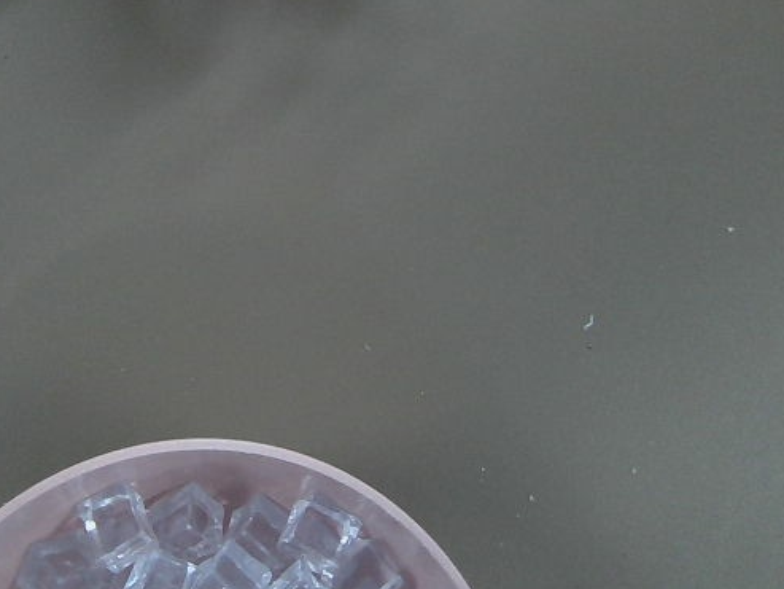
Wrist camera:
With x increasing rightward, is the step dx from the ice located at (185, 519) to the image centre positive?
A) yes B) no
A)

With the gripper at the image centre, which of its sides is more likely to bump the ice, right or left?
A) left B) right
A)

